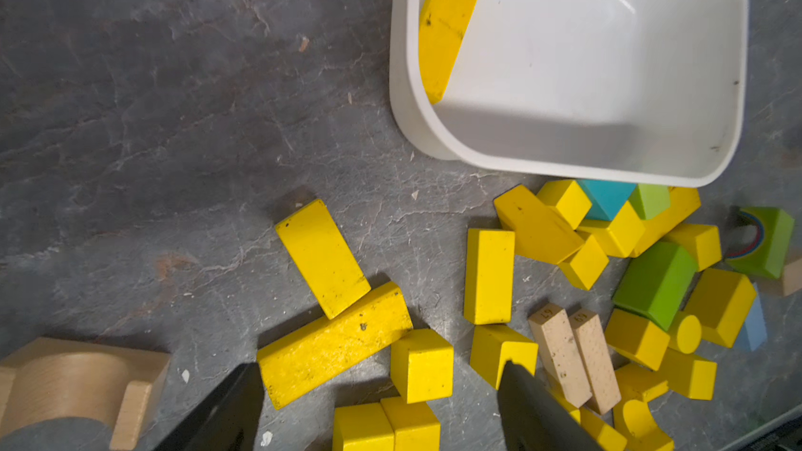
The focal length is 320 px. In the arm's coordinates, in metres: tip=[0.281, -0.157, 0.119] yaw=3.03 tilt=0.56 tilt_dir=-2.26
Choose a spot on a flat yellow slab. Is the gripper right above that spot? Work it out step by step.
Flat yellow slab: at (321, 257)
Going straight down, the gripper lands at: (323, 295)
Gap right in the image ≈ -0.001 m
Gap up in the image ≈ 0.021 m
Image right, in the arm's axes = (cos(yaw), sin(yaw)) = (cos(3.03), sin(3.03)) = (-0.994, 0.111)
Image up, in the arm's axes = (-sin(yaw), cos(yaw)) = (-0.111, -0.994)
Move = gap right · image right + gap up · image up = -0.001 · (-0.994, 0.111) + 0.021 · (-0.111, -0.994) = (-0.001, -0.021) m
Target = tip + move = (0.281, -0.157) + (-0.001, -0.021) = (0.280, -0.178) m
Distance to move = √((-0.001)² + (-0.021)²) = 0.021 m
Lined up (within 0.02 m)? 0.021 ≥ 0.02, so no
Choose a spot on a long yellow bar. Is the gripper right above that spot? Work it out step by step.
Long yellow bar: at (336, 343)
Going straight down, the gripper lands at: (323, 295)
Gap right in the image ≈ 0.007 m
Gap up in the image ≈ -0.027 m
Image right, in the arm's axes = (cos(yaw), sin(yaw)) = (cos(3.03), sin(3.03)) = (-0.994, 0.111)
Image up, in the arm's axes = (-sin(yaw), cos(yaw)) = (-0.111, -0.994)
Move = gap right · image right + gap up · image up = 0.007 · (-0.994, 0.111) + (-0.027) · (-0.111, -0.994) = (-0.004, 0.028) m
Target = tip + move = (0.281, -0.157) + (-0.004, 0.028) = (0.277, -0.129) m
Distance to move = √((-0.004)² + 0.028²) = 0.028 m
Lined up (within 0.02 m)? 0.028 ≥ 0.02, so no
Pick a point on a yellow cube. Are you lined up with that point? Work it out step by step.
Yellow cube: at (421, 364)
Going straight down, the gripper lands at: (323, 295)
Gap right in the image ≈ 0.056 m
Gap up in the image ≈ -0.040 m
Image right, in the arm's axes = (cos(yaw), sin(yaw)) = (cos(3.03), sin(3.03)) = (-0.994, 0.111)
Image up, in the arm's axes = (-sin(yaw), cos(yaw)) = (-0.111, -0.994)
Move = gap right · image right + gap up · image up = 0.056 · (-0.994, 0.111) + (-0.040) · (-0.111, -0.994) = (-0.051, 0.046) m
Target = tip + move = (0.281, -0.157) + (-0.051, 0.046) = (0.230, -0.111) m
Distance to move = √((-0.051)² + 0.046²) = 0.069 m
Lined up (within 0.02 m)? 0.069 ≥ 0.02, so no
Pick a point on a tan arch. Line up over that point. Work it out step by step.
Tan arch: at (70, 388)
Going straight down, the gripper lands at: (323, 295)
Gap right in the image ≈ -0.119 m
Gap up in the image ≈ -0.030 m
Image right, in the arm's axes = (cos(yaw), sin(yaw)) = (cos(3.03), sin(3.03)) = (-0.994, 0.111)
Image up, in the arm's axes = (-sin(yaw), cos(yaw)) = (-0.111, -0.994)
Move = gap right · image right + gap up · image up = -0.119 · (-0.994, 0.111) + (-0.030) · (-0.111, -0.994) = (0.122, 0.017) m
Target = tip + move = (0.281, -0.157) + (0.122, 0.017) = (0.403, -0.140) m
Distance to move = √(0.122² + 0.017²) = 0.123 m
Lined up to begin with (within 0.02 m)? 0.123 ≥ 0.02, so no
